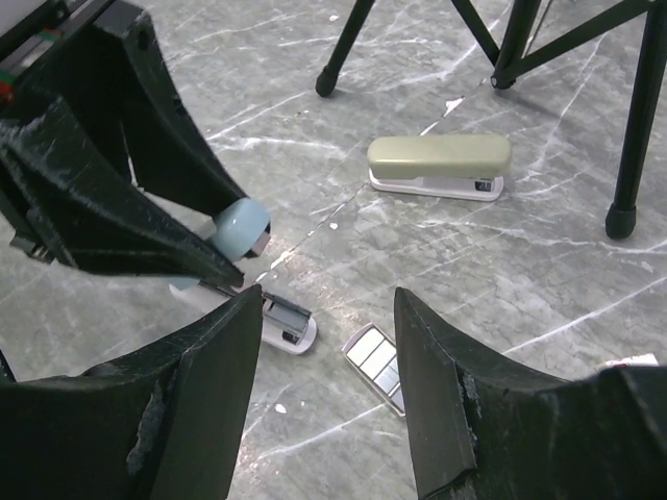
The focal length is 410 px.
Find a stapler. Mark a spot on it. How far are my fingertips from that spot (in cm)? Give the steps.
Where the fingertips would meet: pixel (326, 298), depth ≈ 14.9 cm
Stapler: pixel (464, 167), depth ≈ 29.3 cm
Forward = object depth − fingertip depth = 29.3 − 14.9 = 14.4 cm
Right of the fingertips ≈ 9.3 cm
Down from the fingertips ≈ -7.6 cm
Distance = √(forward² + right² + down²) = √(14.4² + 9.3² + (-7.6)²) = 18.8 cm
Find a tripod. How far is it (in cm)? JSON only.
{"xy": [508, 59], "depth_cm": 33.8}
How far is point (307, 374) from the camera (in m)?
0.283
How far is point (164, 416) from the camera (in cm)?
6.9
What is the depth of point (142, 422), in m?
0.062
